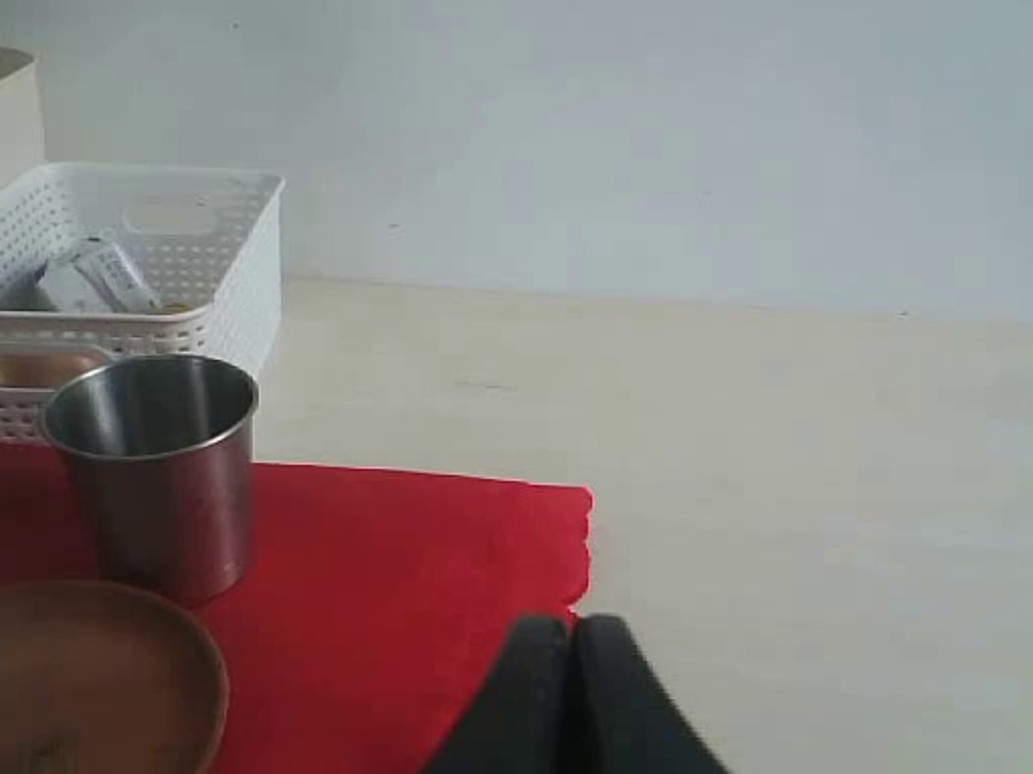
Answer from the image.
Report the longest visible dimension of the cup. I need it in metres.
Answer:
It comes to about 0.093 metres.
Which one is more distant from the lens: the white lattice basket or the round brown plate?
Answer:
Looks like the white lattice basket.
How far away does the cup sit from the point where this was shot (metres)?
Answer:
0.418 metres from the camera.
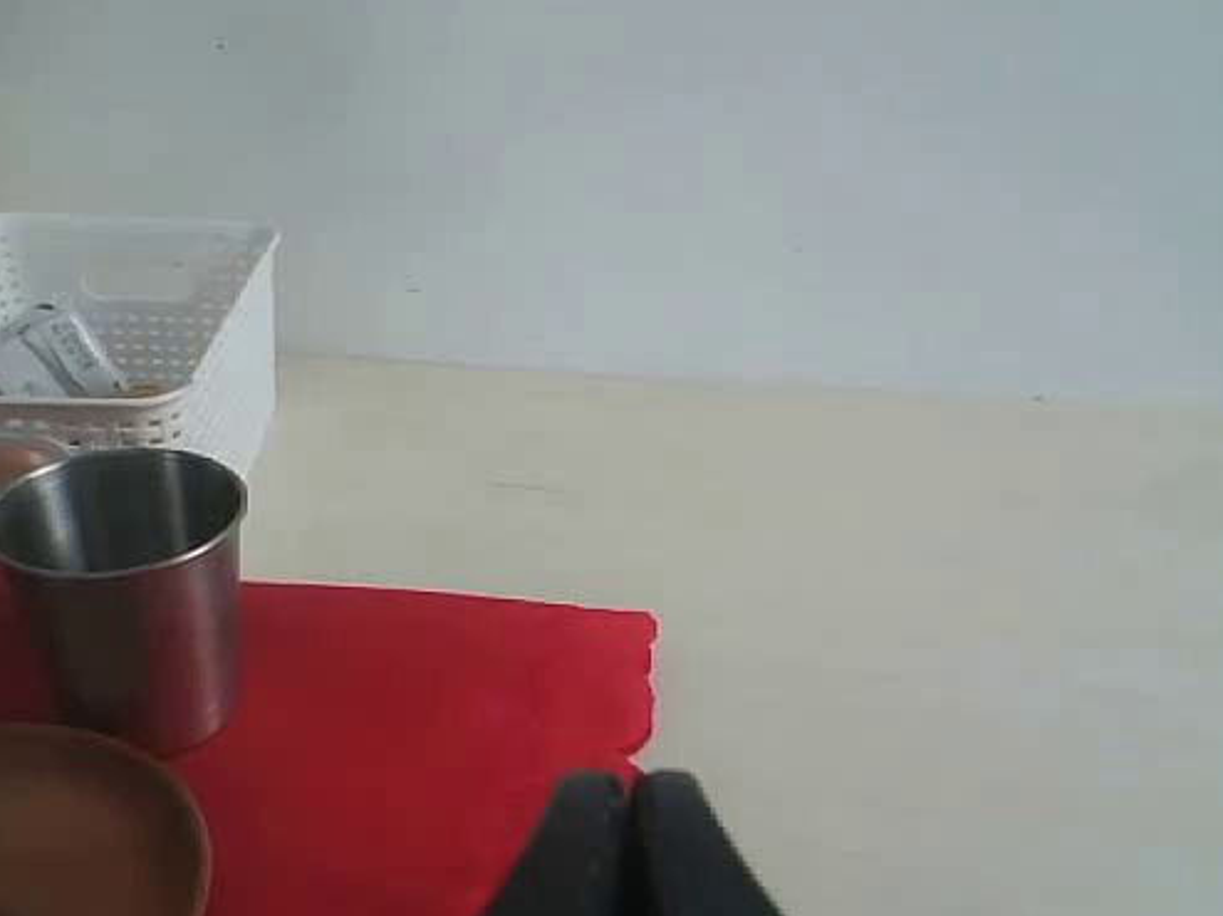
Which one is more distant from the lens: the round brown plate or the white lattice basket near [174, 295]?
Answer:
Looks like the white lattice basket.
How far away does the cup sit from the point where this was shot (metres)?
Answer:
0.417 metres from the camera.
